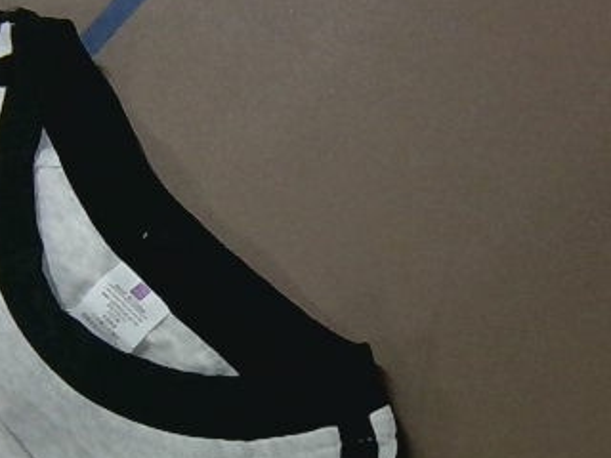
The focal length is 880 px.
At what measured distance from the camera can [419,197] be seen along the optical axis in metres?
0.288

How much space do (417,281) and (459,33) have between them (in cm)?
8.4

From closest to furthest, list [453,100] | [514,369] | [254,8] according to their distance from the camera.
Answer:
[514,369]
[453,100]
[254,8]

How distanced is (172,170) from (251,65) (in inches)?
1.79

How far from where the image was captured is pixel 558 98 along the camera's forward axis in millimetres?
285

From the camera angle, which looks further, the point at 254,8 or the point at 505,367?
the point at 254,8

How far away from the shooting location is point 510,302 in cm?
27.3

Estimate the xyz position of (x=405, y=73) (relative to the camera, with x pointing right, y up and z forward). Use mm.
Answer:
(33, 51, 300)

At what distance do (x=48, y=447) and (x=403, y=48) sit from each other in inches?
7.11

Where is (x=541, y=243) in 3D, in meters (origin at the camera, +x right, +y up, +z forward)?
(0.073, -0.005, 0.276)

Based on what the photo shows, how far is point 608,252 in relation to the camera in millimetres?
271

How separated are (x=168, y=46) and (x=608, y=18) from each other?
0.149 m

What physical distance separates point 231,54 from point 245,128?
2.8 centimetres

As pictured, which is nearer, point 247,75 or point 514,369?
point 514,369

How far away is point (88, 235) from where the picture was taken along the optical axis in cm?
31.1

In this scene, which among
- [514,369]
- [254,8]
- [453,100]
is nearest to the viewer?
[514,369]

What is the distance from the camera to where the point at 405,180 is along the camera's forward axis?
291 millimetres

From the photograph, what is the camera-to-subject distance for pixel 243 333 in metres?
0.290

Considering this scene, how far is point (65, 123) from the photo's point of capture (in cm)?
32.4

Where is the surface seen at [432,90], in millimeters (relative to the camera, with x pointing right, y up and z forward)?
(42, 45, 296)

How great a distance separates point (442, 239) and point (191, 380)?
0.094 m

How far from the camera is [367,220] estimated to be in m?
0.291

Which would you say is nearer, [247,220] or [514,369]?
[514,369]
